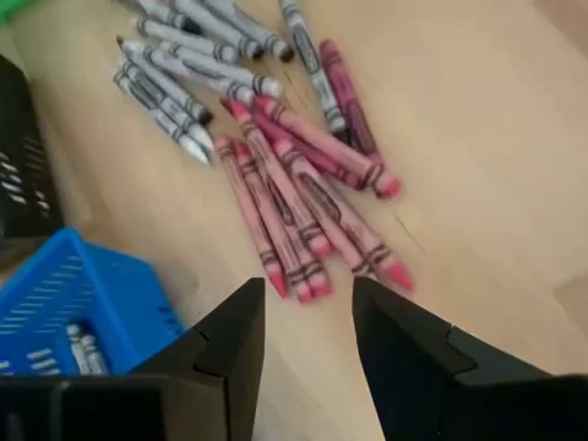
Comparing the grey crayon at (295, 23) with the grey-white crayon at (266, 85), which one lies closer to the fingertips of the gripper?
the grey-white crayon
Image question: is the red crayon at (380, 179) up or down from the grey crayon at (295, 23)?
down
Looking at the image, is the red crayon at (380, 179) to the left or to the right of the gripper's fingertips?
right
